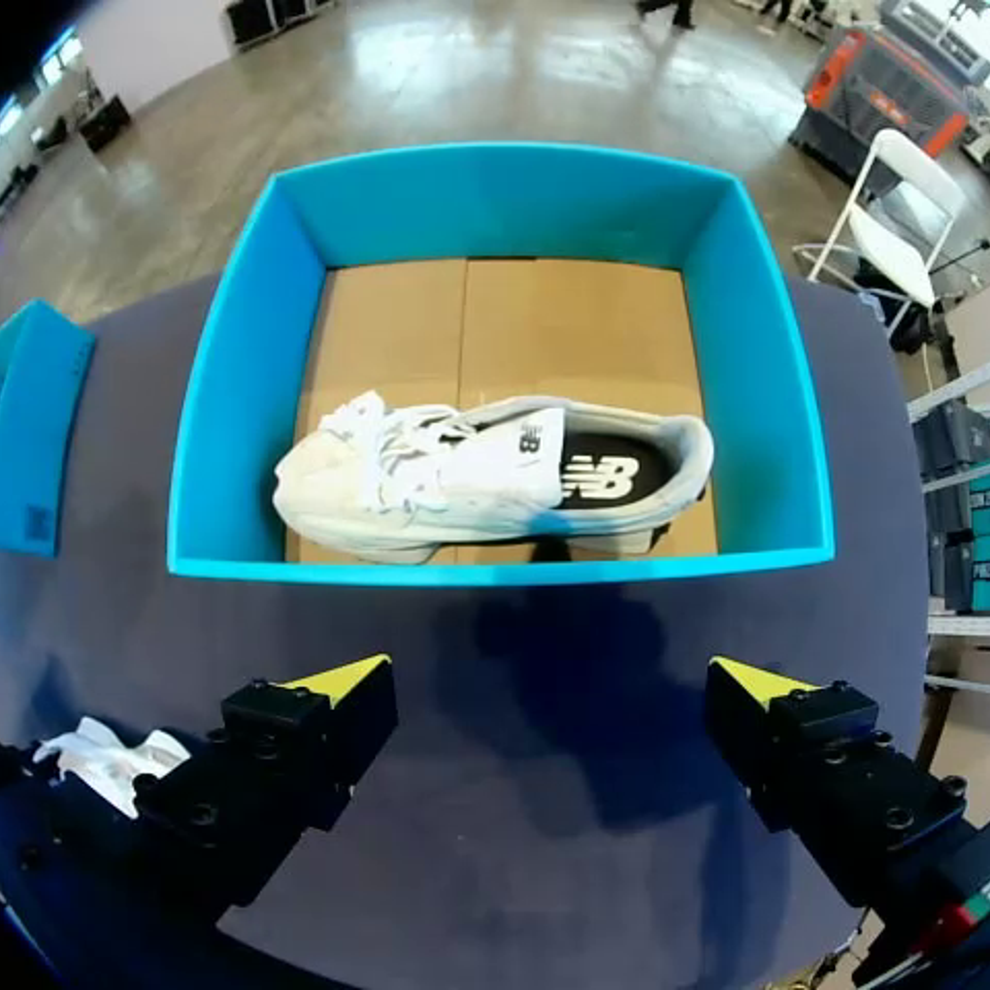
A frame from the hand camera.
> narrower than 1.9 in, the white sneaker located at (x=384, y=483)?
no
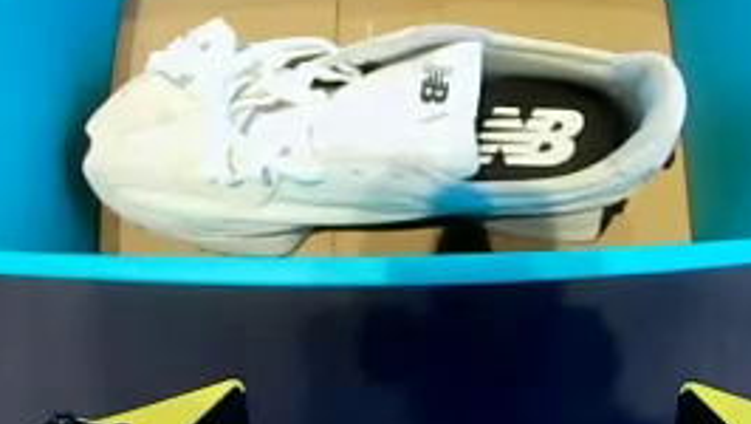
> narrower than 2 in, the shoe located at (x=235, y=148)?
no
